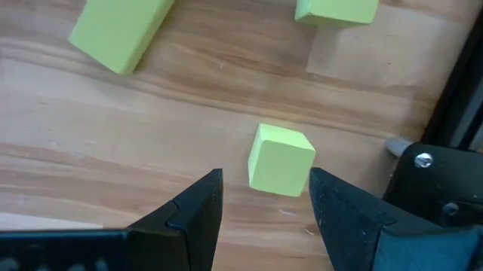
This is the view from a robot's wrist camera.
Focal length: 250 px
Measured left/right from the fingertips, the small yellow-green foam cube sits 0.008 m right.
